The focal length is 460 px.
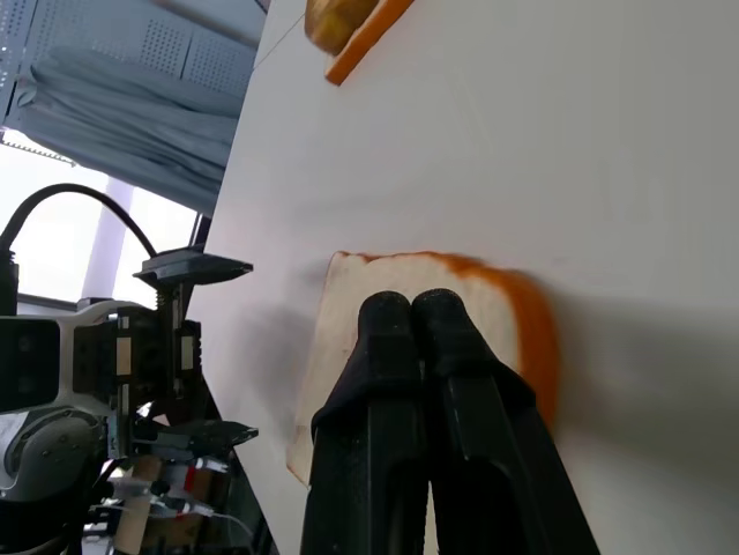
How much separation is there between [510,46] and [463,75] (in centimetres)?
2.6

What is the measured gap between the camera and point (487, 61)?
0.607 ft

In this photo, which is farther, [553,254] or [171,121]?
[171,121]

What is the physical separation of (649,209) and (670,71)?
38 millimetres

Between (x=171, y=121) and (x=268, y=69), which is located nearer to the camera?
(x=268, y=69)

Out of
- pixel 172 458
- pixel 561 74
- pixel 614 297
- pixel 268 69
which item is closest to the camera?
pixel 614 297

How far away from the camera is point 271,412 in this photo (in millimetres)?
295

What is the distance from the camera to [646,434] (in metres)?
0.10

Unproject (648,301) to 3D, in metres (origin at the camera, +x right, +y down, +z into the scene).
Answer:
(0.069, 0.006, 0.109)

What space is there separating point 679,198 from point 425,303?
0.07m

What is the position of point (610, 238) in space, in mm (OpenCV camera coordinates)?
(66, -10, 121)

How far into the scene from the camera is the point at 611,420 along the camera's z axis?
11.0 cm

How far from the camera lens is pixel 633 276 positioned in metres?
0.11

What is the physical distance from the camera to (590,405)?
0.377 feet

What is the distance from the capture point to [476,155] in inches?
7.00

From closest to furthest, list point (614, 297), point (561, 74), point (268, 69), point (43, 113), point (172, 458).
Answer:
1. point (614, 297)
2. point (561, 74)
3. point (172, 458)
4. point (268, 69)
5. point (43, 113)

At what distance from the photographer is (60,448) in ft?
0.99

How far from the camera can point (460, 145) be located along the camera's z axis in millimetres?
188

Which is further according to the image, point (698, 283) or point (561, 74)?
point (561, 74)

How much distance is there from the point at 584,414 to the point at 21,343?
0.784ft

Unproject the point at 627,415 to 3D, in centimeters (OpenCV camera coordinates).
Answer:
(6.3, 3.3, 10.7)

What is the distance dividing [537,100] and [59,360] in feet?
0.80

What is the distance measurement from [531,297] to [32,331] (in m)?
0.23
